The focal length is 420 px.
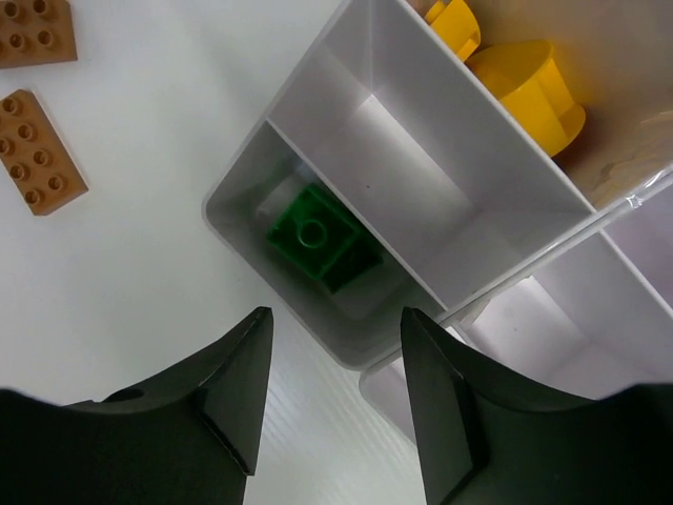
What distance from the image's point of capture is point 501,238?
159mm

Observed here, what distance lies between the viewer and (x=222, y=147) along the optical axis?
23.3 centimetres

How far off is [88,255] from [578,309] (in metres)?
0.272

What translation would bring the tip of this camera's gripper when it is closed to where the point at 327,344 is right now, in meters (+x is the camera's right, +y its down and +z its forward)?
(-0.004, 0.014, 0.021)

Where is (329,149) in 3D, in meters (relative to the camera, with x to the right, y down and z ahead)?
(-0.008, -0.059, 0.227)

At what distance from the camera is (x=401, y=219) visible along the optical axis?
22.8cm

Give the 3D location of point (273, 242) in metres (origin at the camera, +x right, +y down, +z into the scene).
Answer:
(-0.033, -0.007, 0.197)

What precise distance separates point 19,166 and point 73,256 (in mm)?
56

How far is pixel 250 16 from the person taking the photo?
22.5 cm

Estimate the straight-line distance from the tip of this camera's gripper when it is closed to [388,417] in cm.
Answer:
5.3

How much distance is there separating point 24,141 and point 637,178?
0.290 m

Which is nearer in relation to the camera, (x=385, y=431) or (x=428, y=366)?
(x=428, y=366)

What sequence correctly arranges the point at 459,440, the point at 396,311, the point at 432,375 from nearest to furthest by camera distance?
the point at 459,440
the point at 432,375
the point at 396,311

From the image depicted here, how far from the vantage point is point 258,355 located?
4.68 inches

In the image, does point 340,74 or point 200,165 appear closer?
point 340,74

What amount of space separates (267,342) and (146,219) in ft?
0.478

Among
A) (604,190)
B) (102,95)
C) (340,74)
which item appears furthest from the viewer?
(102,95)

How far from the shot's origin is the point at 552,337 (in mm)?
231

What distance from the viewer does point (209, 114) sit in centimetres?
23.1

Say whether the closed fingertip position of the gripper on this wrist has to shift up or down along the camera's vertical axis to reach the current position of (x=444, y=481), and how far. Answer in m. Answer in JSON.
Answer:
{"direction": "down", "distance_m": 0.027}

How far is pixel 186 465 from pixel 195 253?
18.8 centimetres

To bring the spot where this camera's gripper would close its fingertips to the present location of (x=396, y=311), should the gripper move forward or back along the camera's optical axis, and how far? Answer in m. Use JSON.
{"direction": "forward", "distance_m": 0.051}

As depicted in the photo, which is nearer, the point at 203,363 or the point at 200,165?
the point at 203,363

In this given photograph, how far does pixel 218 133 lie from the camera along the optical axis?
0.762ft

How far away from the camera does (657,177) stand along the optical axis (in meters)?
0.108

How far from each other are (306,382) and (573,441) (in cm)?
21.0

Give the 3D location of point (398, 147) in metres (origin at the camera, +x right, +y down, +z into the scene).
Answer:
(0.029, -0.060, 0.225)
